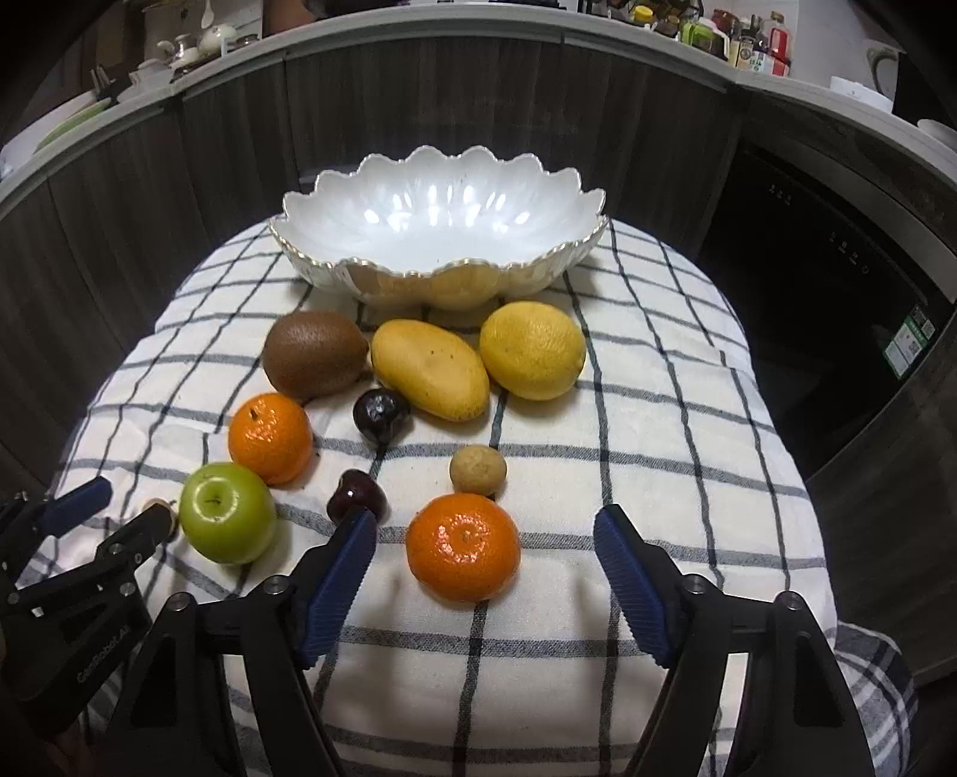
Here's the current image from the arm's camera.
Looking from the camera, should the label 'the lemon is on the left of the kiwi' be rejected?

yes

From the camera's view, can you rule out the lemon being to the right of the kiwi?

no

